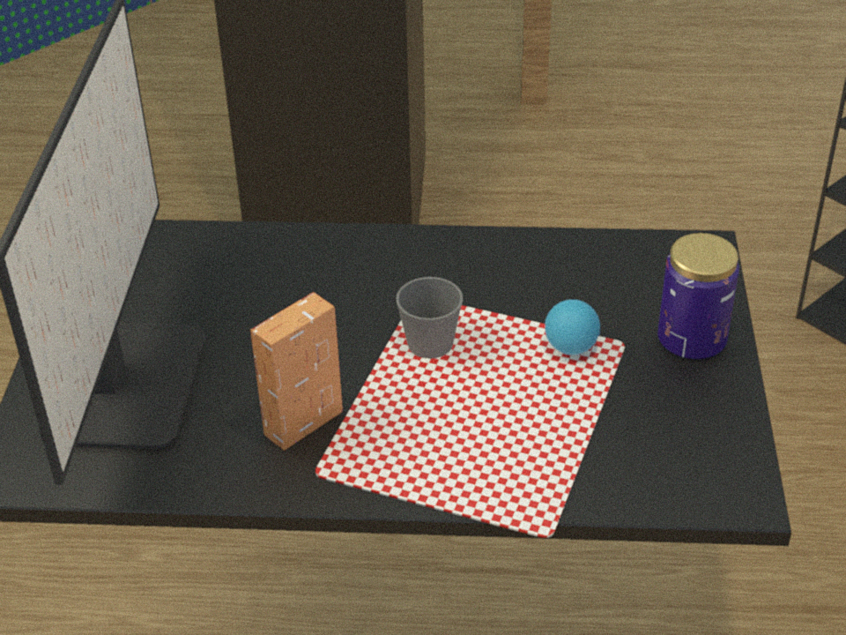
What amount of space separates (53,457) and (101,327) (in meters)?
0.21

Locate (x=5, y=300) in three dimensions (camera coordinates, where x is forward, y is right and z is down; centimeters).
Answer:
(133.0, -39.8, -1.6)

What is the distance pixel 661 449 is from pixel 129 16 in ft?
9.85

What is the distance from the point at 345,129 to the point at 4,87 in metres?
1.41

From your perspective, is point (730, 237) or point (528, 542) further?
point (528, 542)

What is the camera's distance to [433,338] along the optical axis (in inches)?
68.59

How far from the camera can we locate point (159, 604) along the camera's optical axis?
2.54 m

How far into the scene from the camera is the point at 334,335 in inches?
63.91

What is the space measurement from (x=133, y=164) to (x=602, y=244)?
2.142 ft

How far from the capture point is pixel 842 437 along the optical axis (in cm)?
282.9

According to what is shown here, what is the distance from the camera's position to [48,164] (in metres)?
1.42

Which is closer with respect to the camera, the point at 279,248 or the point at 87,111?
the point at 87,111

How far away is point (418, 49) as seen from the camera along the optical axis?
3188mm

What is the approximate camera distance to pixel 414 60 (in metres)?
3.07

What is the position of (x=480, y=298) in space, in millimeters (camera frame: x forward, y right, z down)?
(1867, 77, -25)

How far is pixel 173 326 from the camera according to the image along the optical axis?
5.967ft

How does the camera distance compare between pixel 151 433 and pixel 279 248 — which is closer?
pixel 151 433
